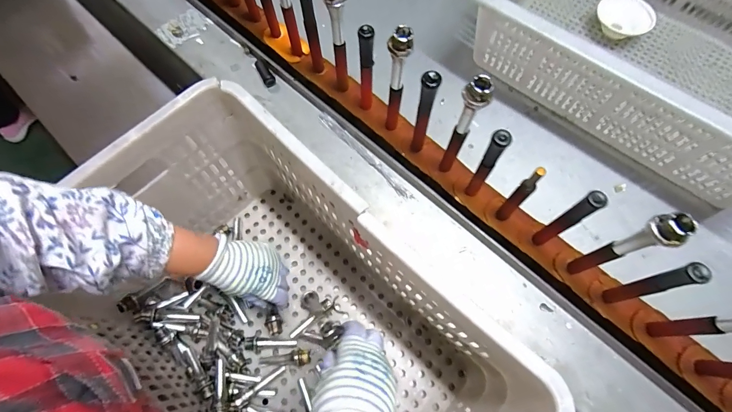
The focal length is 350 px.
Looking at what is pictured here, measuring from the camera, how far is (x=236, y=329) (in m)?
0.589

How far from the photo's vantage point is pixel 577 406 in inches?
16.00

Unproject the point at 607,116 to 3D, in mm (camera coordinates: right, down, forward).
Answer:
(339, -125, 491)

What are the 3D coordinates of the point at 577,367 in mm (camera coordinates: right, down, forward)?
(252, 193, 418)

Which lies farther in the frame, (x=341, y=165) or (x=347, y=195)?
(x=341, y=165)

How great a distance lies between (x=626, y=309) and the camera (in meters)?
0.418

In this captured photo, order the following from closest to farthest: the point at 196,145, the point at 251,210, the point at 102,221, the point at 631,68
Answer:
the point at 102,221 → the point at 631,68 → the point at 196,145 → the point at 251,210

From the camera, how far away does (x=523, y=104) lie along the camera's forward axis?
1.815 ft

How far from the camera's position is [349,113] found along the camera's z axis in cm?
53.4

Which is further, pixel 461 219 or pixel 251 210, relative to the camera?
pixel 251 210

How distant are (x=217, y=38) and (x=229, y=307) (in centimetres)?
47.2

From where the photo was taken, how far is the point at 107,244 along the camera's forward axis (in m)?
0.352

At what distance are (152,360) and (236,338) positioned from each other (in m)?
0.118

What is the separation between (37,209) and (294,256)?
0.379 m

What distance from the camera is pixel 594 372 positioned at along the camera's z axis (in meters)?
0.416

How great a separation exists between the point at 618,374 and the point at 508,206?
0.772ft

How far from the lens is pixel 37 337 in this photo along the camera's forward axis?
0.233 meters

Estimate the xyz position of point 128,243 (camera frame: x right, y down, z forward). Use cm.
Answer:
(-24.8, 3.9, 36.5)

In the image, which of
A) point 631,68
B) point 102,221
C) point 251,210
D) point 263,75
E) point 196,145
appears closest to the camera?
point 102,221

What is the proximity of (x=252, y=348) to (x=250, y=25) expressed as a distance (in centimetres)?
53.8

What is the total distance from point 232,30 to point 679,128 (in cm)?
68.6

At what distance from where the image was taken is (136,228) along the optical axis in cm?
36.9

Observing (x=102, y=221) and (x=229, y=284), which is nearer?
(x=102, y=221)
